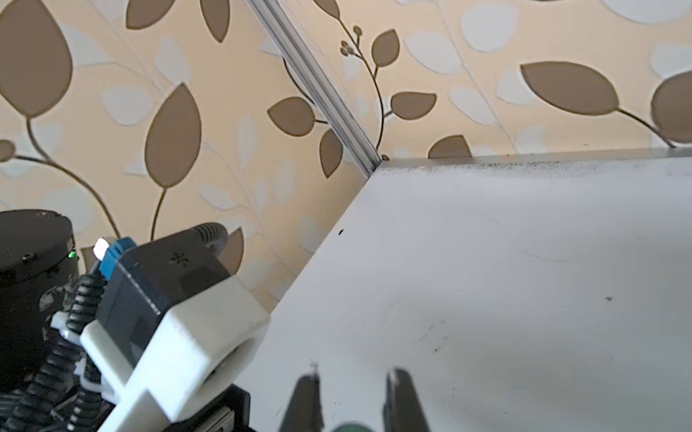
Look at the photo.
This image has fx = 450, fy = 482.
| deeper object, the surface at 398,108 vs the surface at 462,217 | The surface at 398,108. |
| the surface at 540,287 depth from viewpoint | 0.475 m. |
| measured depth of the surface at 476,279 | 0.533 m. |
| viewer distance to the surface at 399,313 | 0.569 m. |
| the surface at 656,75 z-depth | 0.460 m. |
